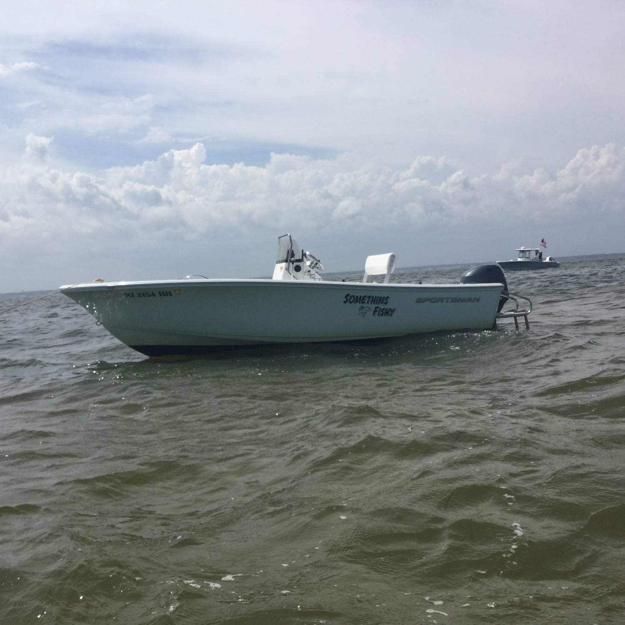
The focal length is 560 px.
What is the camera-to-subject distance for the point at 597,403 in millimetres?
4484

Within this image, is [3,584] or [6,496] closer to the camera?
[3,584]

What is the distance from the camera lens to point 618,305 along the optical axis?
11953 mm

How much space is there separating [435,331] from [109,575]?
287 inches

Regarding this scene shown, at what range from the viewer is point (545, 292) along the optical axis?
18500 mm

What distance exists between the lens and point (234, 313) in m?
7.70

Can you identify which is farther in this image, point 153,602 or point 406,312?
point 406,312

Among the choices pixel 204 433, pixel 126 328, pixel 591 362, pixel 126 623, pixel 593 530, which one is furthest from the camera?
pixel 126 328

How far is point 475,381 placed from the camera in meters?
5.84

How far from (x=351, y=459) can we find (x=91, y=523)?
1.59m

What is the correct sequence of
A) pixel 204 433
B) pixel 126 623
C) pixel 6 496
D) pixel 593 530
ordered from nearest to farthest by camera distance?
pixel 126 623, pixel 593 530, pixel 6 496, pixel 204 433

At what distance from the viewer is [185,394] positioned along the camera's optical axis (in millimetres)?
5934

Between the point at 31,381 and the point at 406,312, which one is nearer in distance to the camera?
the point at 31,381

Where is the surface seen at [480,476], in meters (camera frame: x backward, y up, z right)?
(-3.15, -0.93, 0.95)

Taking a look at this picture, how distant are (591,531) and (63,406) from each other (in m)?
5.01

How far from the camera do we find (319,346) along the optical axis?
8.33 m

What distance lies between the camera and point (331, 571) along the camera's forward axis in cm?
229

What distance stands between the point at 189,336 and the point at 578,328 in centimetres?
629

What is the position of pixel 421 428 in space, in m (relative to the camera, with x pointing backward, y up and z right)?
(-4.14, -0.86, 0.81)

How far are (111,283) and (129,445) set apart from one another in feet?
12.3

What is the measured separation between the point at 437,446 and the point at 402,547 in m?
1.34

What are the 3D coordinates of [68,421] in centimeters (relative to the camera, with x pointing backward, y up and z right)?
(-507, -100, -223)

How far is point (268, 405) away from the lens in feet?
17.3
